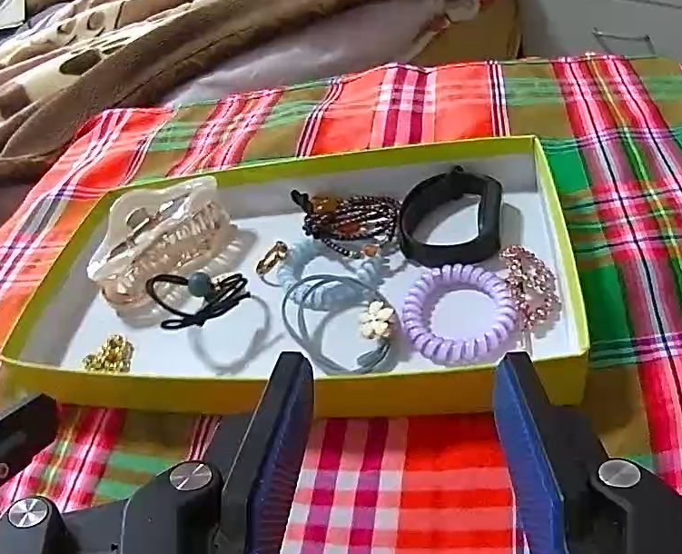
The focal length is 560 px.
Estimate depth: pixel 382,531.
Pixel 382,531 is at a depth of 0.189m.

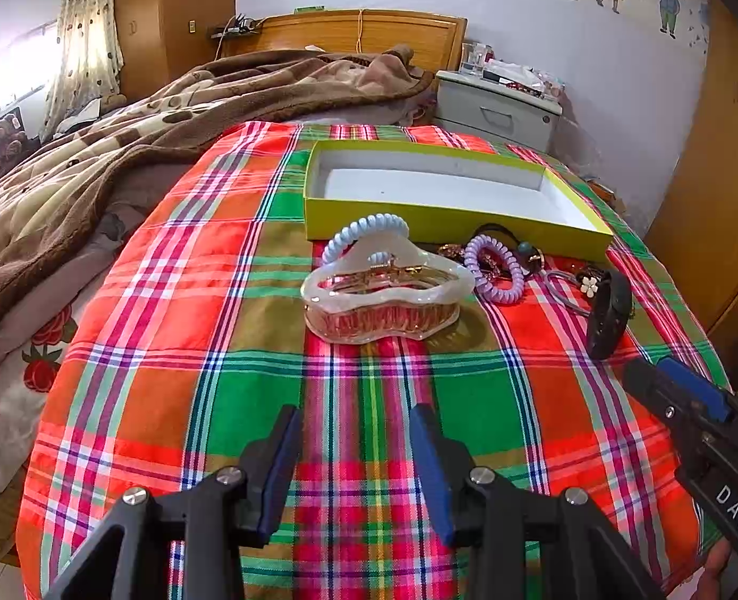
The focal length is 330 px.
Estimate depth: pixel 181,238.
Pixel 181,238 is at a depth of 0.233m.

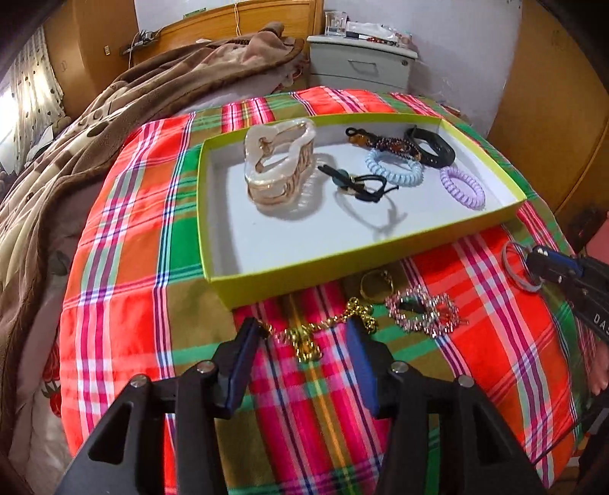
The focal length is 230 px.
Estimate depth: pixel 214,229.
Pixel 214,229 is at a depth of 0.147m.

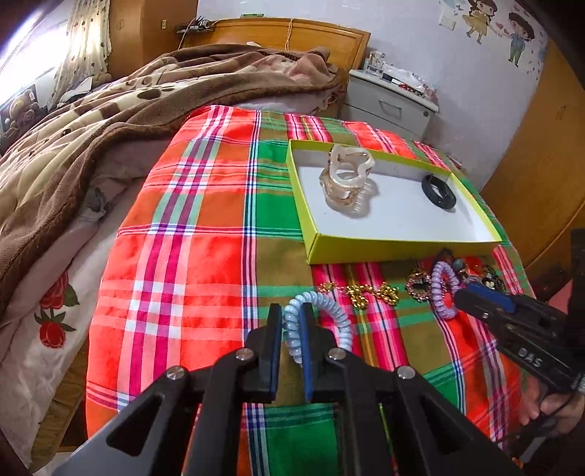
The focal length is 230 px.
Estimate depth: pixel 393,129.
Pixel 393,129 is at a depth of 0.802m.

